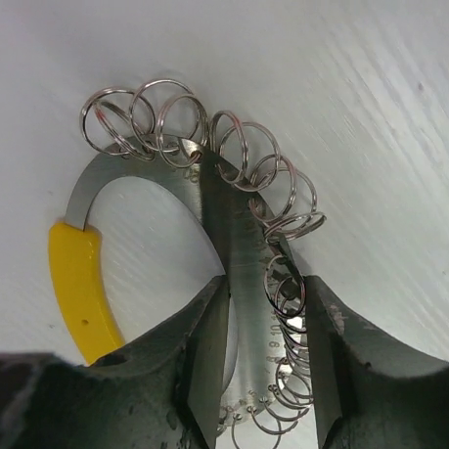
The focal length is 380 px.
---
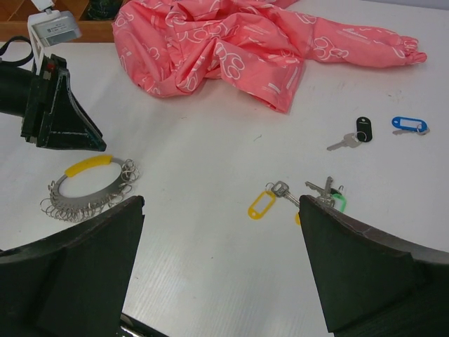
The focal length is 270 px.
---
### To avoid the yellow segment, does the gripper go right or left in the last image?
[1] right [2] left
1

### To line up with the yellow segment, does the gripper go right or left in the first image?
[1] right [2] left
2

